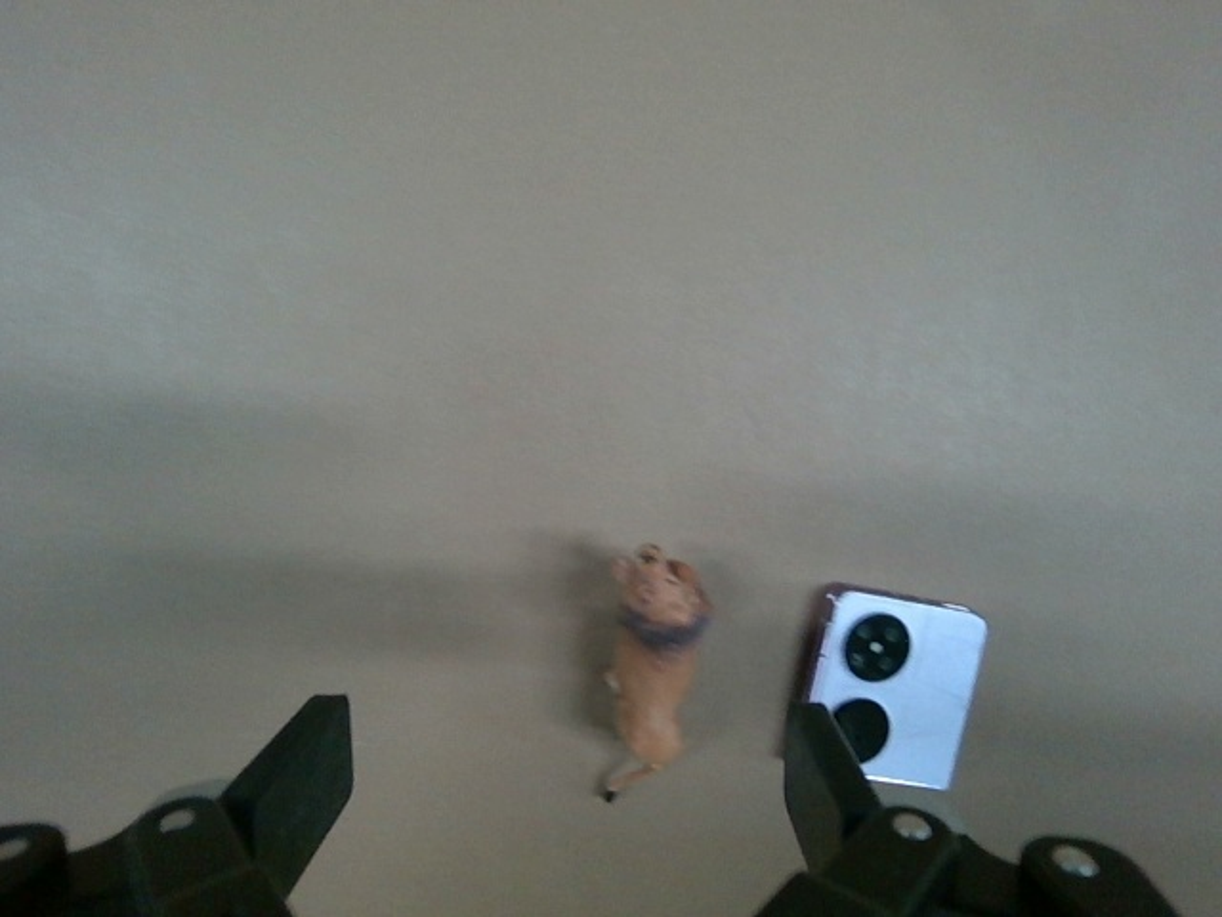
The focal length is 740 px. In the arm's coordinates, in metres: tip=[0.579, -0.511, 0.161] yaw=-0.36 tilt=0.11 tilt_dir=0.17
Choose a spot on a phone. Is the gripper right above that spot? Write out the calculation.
Phone: at (892, 663)
Where the gripper would land: (560, 596)
Error right in the picture ~ 0.145 m
Error up in the picture ~ -0.034 m
Picture right, in the arm's axes = (cos(yaw), sin(yaw)) = (cos(-0.36), sin(-0.36)) = (0.936, -0.352)
Picture up, in the arm's axes = (-sin(yaw), cos(yaw)) = (0.352, 0.936)
Move = error right * picture right + error up * picture up = 0.145 * (0.936, -0.352) + (-0.034) * (0.352, 0.936) = (0.124, -0.083) m
Target = tip + move = (0.579, -0.511) + (0.124, -0.083) = (0.703, -0.594) m
Distance to move = sqrt(0.124**2 + (-0.083)**2) = 0.149 m
Lined up (within 0.02 m)? 0.149 >= 0.02, so no
